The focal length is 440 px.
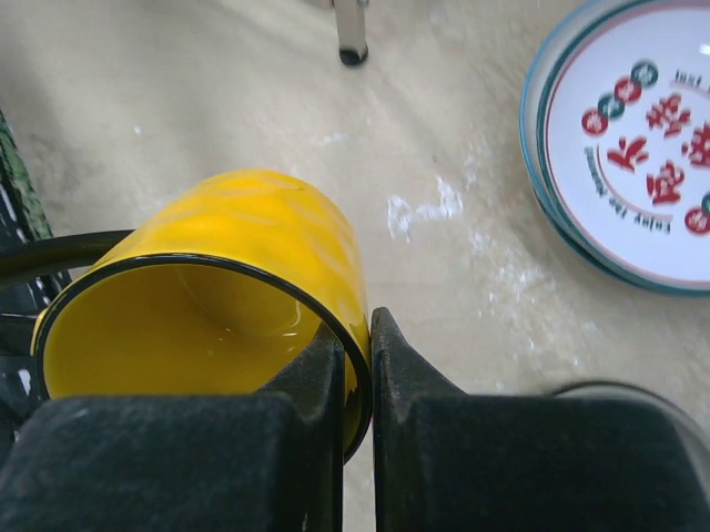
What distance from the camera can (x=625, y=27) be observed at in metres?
0.285

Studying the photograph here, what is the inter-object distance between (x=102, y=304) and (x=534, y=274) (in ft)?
0.892

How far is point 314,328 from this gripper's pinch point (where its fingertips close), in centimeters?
3.6

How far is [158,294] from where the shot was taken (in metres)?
0.150

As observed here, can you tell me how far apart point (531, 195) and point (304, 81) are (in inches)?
7.86

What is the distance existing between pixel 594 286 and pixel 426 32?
237 millimetres

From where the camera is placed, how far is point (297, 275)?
0.104 m

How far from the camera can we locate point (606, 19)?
0.282m

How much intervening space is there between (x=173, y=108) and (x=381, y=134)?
0.567 ft

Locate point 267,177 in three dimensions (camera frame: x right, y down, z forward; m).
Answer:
(-0.032, -0.032, 0.149)

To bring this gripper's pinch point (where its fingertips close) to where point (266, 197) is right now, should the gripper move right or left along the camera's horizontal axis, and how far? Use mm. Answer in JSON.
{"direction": "left", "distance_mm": 28}

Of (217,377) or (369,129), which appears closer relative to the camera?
(217,377)

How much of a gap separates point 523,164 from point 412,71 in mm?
115

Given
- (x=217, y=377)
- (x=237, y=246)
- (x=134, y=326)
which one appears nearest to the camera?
(x=237, y=246)

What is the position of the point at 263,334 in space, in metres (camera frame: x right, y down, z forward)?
(-0.041, 0.026, 0.181)

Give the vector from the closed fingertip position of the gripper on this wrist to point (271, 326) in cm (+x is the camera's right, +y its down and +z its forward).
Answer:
(-3.7, 0.7, 3.3)

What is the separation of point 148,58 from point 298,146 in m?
0.158

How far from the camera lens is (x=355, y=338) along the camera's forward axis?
0.112 metres

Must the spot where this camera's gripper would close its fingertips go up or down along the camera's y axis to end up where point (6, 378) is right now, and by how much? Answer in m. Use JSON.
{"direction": "down", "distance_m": 0.064}

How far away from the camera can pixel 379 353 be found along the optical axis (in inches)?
4.16

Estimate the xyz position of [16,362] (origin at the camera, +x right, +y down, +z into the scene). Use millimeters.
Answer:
(-260, 69, 323)

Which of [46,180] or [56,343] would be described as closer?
[56,343]

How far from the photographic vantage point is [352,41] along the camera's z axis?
1.069ft

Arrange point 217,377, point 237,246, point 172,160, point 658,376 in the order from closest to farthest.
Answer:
point 237,246 → point 217,377 → point 658,376 → point 172,160

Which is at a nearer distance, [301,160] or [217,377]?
[217,377]

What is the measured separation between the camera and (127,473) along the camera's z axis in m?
0.032

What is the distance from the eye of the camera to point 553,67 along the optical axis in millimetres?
284
